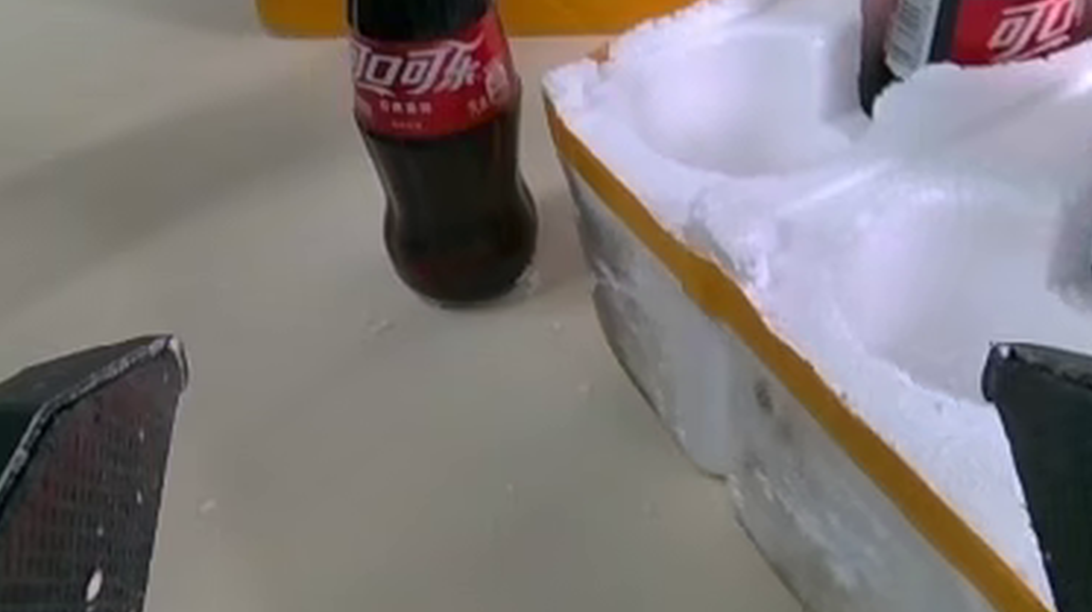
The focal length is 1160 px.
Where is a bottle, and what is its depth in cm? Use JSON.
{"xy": [434, 65], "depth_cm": 34.4}
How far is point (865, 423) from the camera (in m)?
0.22
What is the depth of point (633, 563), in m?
0.32
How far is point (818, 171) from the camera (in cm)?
28.4
